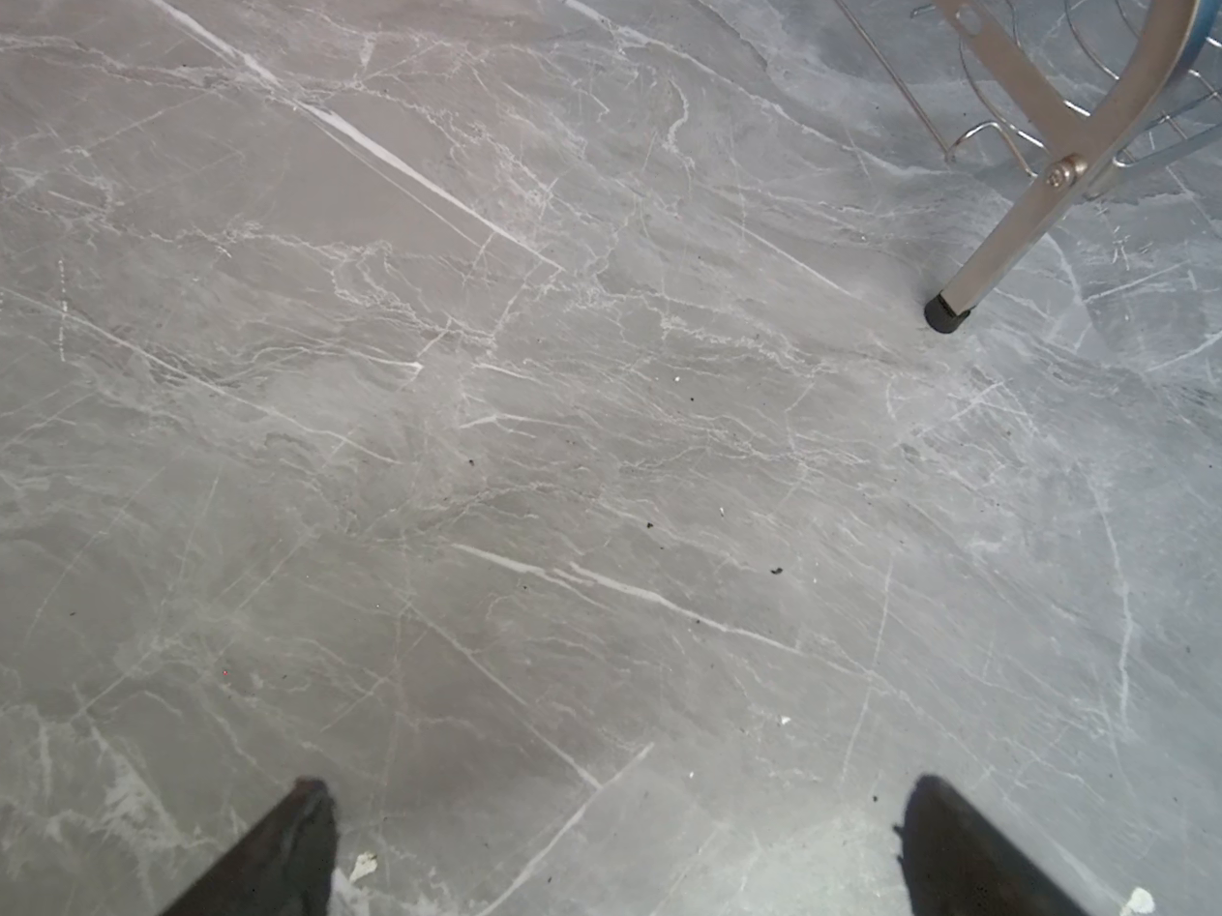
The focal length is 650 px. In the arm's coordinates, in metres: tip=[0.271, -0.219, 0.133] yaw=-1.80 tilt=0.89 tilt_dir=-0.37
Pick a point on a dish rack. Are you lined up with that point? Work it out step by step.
Dish rack: pixel (1176, 7)
Where the gripper would land if lowered vertically: (566, 778)
Error right in the picture ≈ 0.144 m
Error up in the picture ≈ 0.174 m
Picture right, in the arm's axes = (cos(yaw), sin(yaw)) = (cos(-1.80), sin(-1.80)) = (-0.227, -0.974)
Picture up, in the arm's axes = (-sin(yaw), cos(yaw)) = (0.974, -0.227)
Move = error right · picture right + error up · picture up = 0.144 · (-0.227, -0.974) + 0.174 · (0.974, -0.227) = (0.137, -0.180) m
New position = tip + move = (0.271, -0.219) + (0.137, -0.180) = (0.408, -0.399) m
Length of the move = √(0.137² + (-0.180)²) = 0.226 m
Lined up (within 0.02 m)? 0.226 ≥ 0.02, so no
